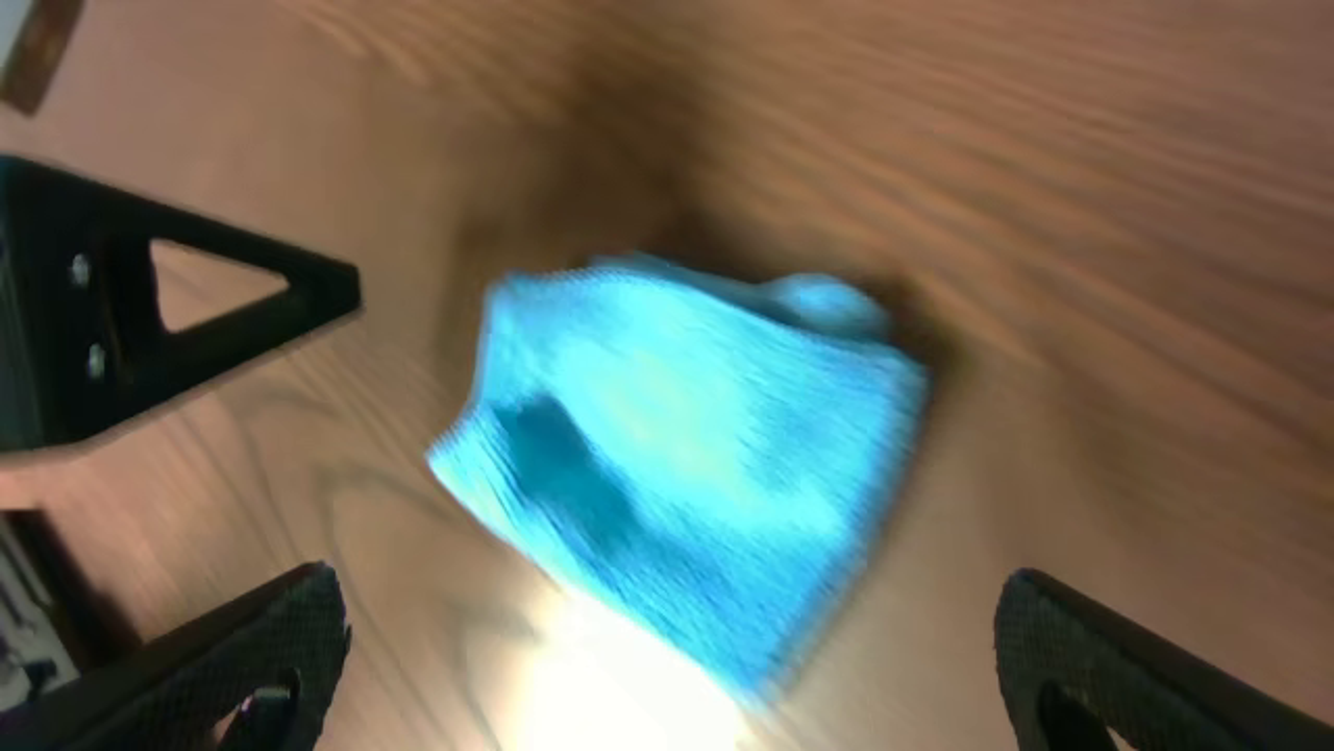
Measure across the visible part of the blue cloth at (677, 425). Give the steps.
Actual size ≈ 13.2 cm
Edge pixels: (574, 585), (769, 284)
Apparent size = √((769 - 574)² + (585 - 284)²) = 359 px
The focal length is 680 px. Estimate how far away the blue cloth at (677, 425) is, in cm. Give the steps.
Distance from the camera = focal length × actual size / apparent size = 680 × 13.2 / 359 = 25.0 cm
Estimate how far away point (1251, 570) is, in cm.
19.8
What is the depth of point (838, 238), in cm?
26.7
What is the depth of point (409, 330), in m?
0.353
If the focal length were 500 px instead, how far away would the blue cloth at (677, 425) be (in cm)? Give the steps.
Distance from the camera = focal length × actual size / apparent size = 500 × 13.2 / 359 = 18.4 cm
